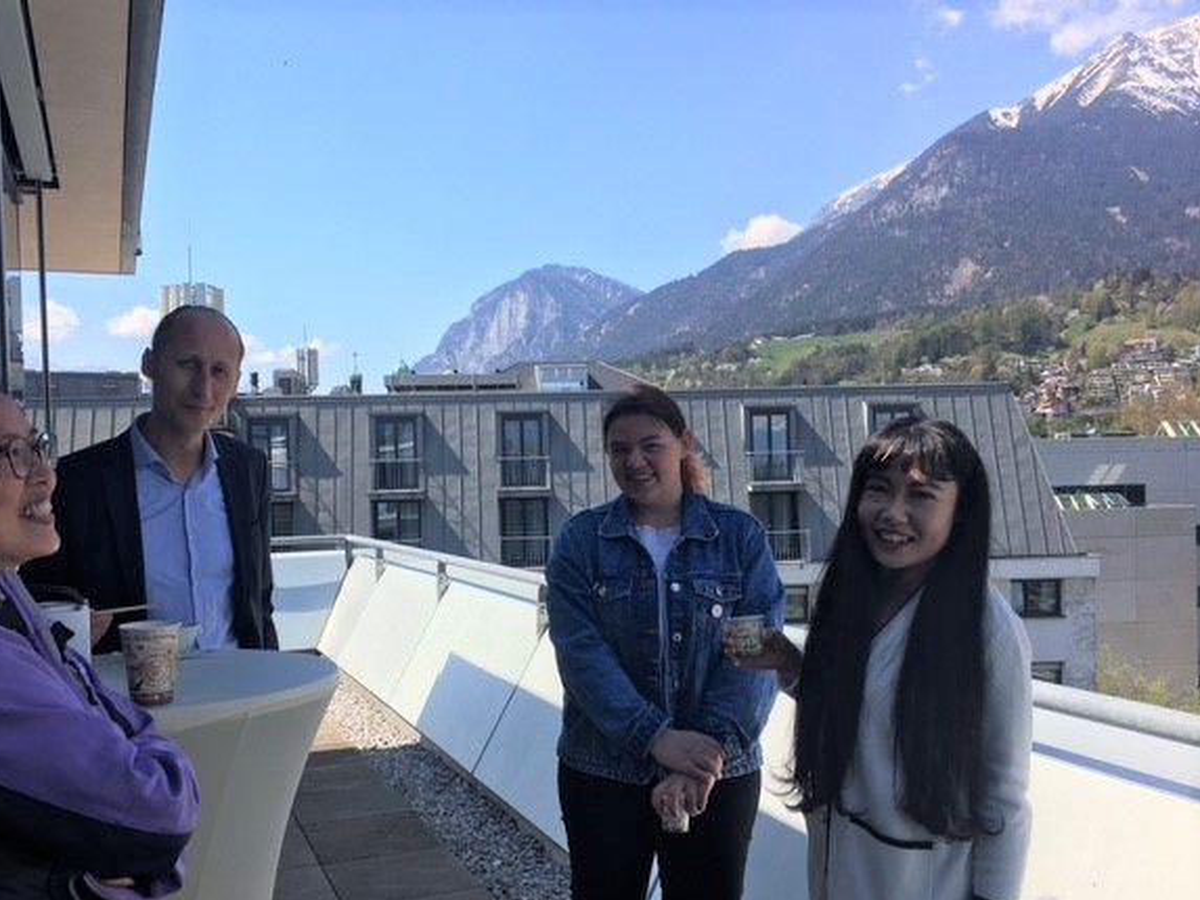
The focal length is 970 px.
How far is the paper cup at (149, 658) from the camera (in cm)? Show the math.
Edges: (149, 620), (149, 707)
Physical size ≈ 15.3 cm
Size in pixels = 707 − 620 = 87 px
Depth = focal length × physical size ÷ size in pixels = 970 × 15.3 ÷ 87 = 170.6 cm
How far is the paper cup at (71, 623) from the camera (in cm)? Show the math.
Edges: (82, 603), (83, 658)
Physical size ≈ 9.0 cm
Size in pixels = √((83 − 82)² + (658 − 603)²) = 55 px
Depth = focal length × physical size ÷ size in pixels = 970 × 9.0 ÷ 55 = 158.7 cm
